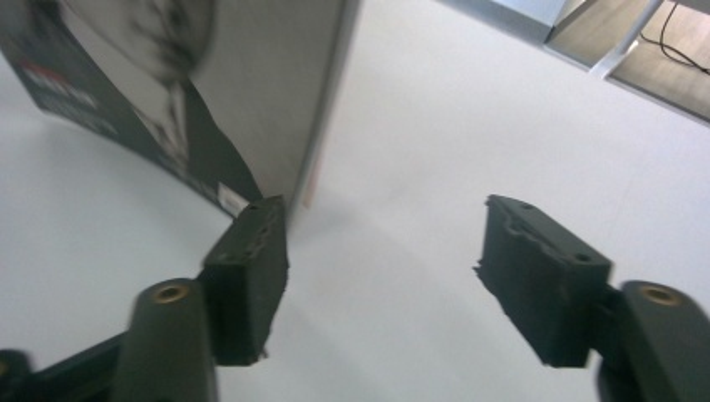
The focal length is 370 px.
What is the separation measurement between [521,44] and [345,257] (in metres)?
0.31

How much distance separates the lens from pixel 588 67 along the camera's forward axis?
5.084 ft

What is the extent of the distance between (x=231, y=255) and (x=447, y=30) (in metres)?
0.38

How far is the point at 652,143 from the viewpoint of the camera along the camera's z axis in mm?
300

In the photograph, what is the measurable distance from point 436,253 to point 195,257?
0.471ft

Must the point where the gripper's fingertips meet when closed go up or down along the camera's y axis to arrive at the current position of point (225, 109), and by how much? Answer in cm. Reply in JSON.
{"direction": "up", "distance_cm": 4.9}

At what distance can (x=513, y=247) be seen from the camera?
0.09 metres

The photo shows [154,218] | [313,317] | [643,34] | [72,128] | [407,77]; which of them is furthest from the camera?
[643,34]

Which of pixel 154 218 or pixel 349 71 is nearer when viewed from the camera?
pixel 154 218

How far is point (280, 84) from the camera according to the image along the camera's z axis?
0.14 meters

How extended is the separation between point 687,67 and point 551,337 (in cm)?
218.3

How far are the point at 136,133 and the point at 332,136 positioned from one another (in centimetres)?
13.1

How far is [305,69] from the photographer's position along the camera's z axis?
13.3 centimetres

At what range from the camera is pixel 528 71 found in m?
0.35

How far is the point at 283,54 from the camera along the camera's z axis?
0.13 meters

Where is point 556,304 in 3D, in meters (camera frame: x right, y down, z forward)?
(0.040, 0.020, 0.071)

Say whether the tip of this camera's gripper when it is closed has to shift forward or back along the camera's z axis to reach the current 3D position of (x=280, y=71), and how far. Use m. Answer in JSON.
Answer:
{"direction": "forward", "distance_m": 0.027}

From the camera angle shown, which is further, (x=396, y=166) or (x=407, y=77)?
(x=407, y=77)

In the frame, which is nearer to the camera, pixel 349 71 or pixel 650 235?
pixel 650 235

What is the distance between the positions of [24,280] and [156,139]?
102 mm

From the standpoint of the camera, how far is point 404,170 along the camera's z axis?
0.26 m

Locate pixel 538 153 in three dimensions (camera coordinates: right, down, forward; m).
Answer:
(0.144, -0.037, 0.283)

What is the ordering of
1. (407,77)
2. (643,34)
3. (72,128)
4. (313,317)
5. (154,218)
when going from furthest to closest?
(643,34), (407,77), (72,128), (154,218), (313,317)

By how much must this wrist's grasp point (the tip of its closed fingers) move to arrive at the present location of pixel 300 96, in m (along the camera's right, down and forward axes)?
(-0.030, -0.047, 0.029)

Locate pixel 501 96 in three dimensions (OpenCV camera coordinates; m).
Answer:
(0.131, -0.093, 0.322)

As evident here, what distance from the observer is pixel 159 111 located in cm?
19.8

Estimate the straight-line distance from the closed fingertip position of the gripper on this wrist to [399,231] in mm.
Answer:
121
